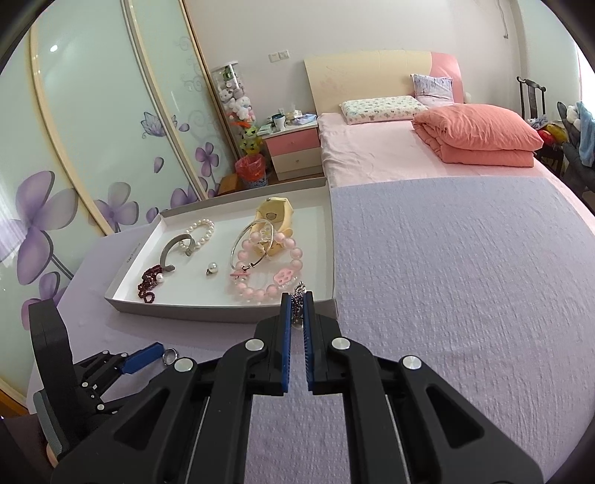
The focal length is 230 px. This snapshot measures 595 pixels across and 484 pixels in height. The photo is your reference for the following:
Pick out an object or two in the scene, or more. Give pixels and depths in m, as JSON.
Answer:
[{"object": "pink nightstand", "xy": [293, 148], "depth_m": 1.810}, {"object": "lilac textured cloth", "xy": [446, 298], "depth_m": 0.180}, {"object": "orange quilt", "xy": [479, 137], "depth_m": 0.724}, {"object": "grey tray", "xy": [185, 309], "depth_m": 0.207}]

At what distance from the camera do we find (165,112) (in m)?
1.124

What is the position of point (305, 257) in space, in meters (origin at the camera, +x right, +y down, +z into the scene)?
(0.010, 0.017, 0.261)

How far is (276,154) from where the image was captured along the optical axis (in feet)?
6.093

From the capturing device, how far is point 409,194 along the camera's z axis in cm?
30.4

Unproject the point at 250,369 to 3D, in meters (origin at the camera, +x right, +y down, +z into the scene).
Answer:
(-0.016, 0.044, 0.069)

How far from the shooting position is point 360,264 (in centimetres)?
23.7

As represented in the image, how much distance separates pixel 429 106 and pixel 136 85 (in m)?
2.070

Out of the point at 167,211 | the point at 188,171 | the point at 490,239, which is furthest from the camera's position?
the point at 188,171

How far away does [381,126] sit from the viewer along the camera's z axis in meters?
1.356

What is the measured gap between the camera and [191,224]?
378 mm

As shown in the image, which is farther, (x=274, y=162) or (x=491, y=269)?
(x=274, y=162)

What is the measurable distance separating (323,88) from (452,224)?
1929 mm

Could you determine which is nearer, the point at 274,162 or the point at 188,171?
the point at 188,171

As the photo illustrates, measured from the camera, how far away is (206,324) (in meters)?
0.223

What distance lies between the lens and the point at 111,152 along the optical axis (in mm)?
782

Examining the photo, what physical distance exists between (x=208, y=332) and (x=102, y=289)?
11.87 inches

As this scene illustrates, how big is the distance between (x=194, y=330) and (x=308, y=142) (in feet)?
5.901
